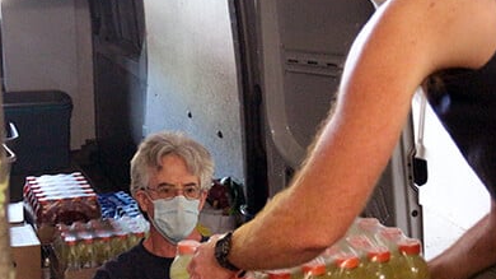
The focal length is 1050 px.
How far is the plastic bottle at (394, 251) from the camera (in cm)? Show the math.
Opposite edges: (382, 228), (403, 269)
Physical size ≈ 12.5 cm
Apparent size = √((403 − 382)² + (269 − 228)²) = 46 px
Depth = focal length × physical size ÷ apparent size = 1050 × 12.5 ÷ 46 = 285.3 cm
